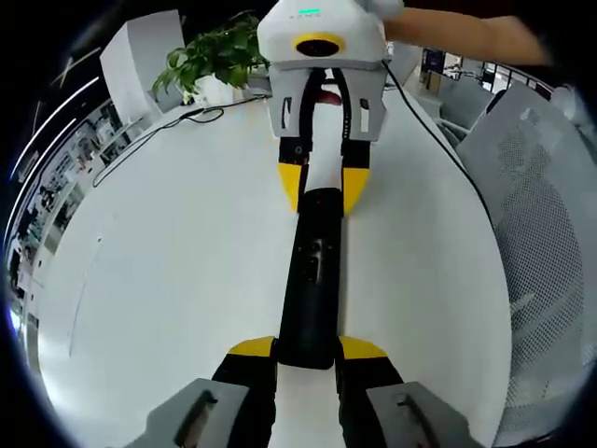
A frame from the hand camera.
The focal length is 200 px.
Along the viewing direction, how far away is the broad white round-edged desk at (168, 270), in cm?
Roughly 16.7 centimeters.
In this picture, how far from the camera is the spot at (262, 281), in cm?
Depth: 15.6 centimeters.
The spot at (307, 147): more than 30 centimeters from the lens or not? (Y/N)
N
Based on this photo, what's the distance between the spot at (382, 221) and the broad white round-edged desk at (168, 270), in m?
That's roughly 0.224 meters.
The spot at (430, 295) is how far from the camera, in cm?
Estimated at 13.6 centimeters.
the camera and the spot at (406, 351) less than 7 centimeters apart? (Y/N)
N
